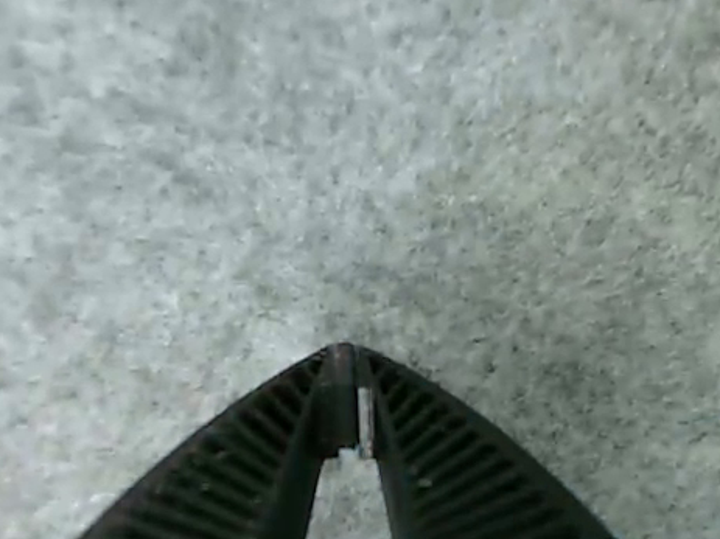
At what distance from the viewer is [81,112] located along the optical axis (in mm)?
123

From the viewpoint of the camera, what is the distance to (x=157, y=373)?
13.4 centimetres

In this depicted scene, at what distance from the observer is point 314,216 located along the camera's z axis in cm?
12.9

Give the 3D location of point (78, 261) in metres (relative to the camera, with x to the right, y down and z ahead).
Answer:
(-0.050, -0.001, 0.128)

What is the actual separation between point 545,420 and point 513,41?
0.07 metres

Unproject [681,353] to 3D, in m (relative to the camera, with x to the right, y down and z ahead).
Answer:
(0.063, 0.017, 0.139)

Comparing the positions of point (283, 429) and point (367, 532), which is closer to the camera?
point (283, 429)

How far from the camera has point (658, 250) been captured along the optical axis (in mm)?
134

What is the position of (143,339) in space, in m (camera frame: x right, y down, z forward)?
(-0.040, 0.013, 0.132)

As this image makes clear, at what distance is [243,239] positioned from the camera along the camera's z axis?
0.13m

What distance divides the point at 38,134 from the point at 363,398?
7.2 centimetres

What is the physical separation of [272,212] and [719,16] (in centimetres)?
8.8

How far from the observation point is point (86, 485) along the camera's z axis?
140mm

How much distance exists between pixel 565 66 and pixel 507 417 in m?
0.07

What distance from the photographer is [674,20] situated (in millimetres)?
125

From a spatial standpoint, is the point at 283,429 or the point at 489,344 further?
the point at 489,344

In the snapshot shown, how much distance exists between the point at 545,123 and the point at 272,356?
0.07m

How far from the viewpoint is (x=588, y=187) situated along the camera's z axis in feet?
0.43

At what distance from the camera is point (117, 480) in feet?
0.46

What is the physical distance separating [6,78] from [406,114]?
0.224 feet
